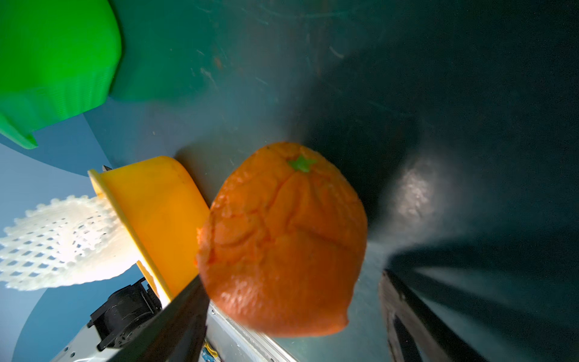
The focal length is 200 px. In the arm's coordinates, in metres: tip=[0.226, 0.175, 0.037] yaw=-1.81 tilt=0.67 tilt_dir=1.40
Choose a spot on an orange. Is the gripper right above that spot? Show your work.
Orange: at (284, 230)
Spot straight below the gripper: (327, 239)
Offset right in the image ≈ 0.003 m
Offset up in the image ≈ 0.041 m
Image right, in the arm's axes = (cos(yaw), sin(yaw)) = (cos(-1.81), sin(-1.81)) = (-0.237, -0.972)
Image up, in the arm's axes = (-sin(yaw), cos(yaw)) = (0.972, -0.237)
Move = offset right × image right + offset up × image up = 0.003 × (-0.237, -0.972) + 0.041 × (0.972, -0.237) = (0.039, -0.013) m
Target = tip + move = (0.226, 0.175) + (0.039, -0.013) = (0.265, 0.162) m
Distance to move = √(0.039² + (-0.013)²) = 0.041 m
Lined up (within 0.02 m)? 0.041 ≥ 0.02, so no
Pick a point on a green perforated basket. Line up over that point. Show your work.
Green perforated basket: at (59, 36)
Spot straight below the gripper: (327, 239)
Offset right in the image ≈ -0.201 m
Offset up in the image ≈ 0.096 m
Image right, in the arm's axes = (cos(yaw), sin(yaw)) = (cos(-1.81), sin(-1.81)) = (-0.237, -0.972)
Image up, in the arm's axes = (-sin(yaw), cos(yaw)) = (0.972, -0.237)
Move = offset right × image right + offset up × image up = -0.201 × (-0.237, -0.972) + 0.096 × (0.972, -0.237) = (0.141, 0.173) m
Target = tip + move = (0.226, 0.175) + (0.141, 0.173) = (0.367, 0.348) m
Distance to move = √(0.141² + 0.173²) = 0.223 m
Lined up before moving (within 0.02 m)? 0.223 ≥ 0.02, so no
